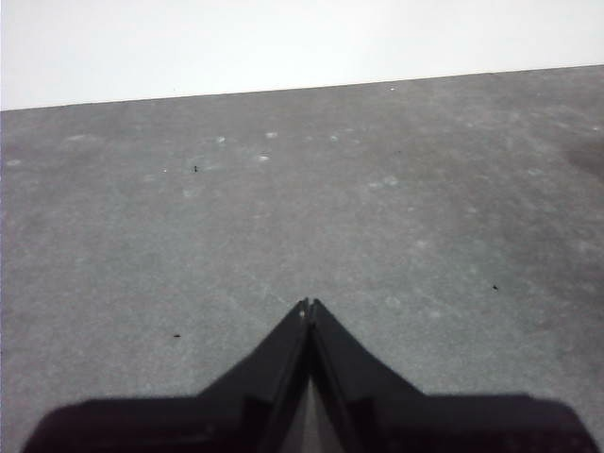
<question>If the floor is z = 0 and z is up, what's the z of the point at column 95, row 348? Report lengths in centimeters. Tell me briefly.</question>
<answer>Relative to the floor, the height of the point at column 95, row 348 is 0.0 cm.</answer>
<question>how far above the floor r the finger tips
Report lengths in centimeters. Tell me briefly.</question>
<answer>The tool tip's height over the floor is 11.1 cm.</answer>
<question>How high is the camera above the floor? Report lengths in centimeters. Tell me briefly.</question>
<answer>The camera is 20.7 cm above the floor.</answer>
